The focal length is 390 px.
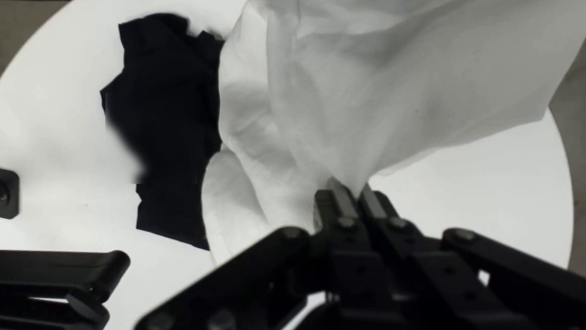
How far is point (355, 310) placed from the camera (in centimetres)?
8.4

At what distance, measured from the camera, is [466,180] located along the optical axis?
576 millimetres

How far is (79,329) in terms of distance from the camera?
1.095 feet

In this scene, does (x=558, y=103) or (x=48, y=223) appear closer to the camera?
(x=48, y=223)

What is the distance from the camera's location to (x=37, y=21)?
124.9 cm

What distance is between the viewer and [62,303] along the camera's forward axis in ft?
1.126

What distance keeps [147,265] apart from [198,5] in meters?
0.405

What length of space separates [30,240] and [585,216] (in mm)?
1889

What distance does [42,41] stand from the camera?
503mm

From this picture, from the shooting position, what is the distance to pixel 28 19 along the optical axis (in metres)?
1.248

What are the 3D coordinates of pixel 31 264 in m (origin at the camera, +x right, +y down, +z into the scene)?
(-0.253, 0.096, 0.365)

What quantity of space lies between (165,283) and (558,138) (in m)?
0.627

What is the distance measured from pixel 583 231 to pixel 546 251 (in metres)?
1.303

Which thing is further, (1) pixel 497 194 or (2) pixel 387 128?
(1) pixel 497 194

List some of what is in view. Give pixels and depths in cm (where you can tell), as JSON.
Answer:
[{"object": "round white table", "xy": [491, 199], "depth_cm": 58.6}, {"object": "white cloth", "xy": [386, 67]}]

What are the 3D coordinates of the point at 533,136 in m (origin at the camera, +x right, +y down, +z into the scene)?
(0.335, -0.040, 0.554)

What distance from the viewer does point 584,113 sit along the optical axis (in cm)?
146.9

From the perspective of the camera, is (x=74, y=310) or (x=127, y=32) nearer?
(x=74, y=310)
